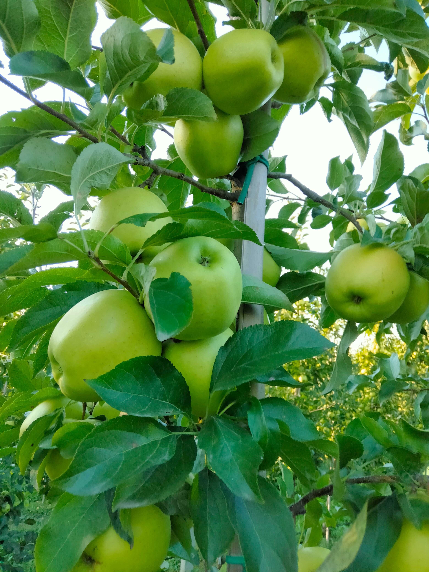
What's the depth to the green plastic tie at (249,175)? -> roughly 52.2 centimeters
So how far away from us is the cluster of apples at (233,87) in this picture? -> roughly 46.7 centimeters
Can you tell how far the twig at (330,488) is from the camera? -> roughly 46.3 centimeters
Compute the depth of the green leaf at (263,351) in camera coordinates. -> roughly 39.4 centimeters
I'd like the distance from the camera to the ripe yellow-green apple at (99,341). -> roughly 39.6 centimeters
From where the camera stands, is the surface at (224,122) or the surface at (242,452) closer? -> the surface at (242,452)
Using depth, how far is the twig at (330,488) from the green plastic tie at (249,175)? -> roughly 28.6 centimeters
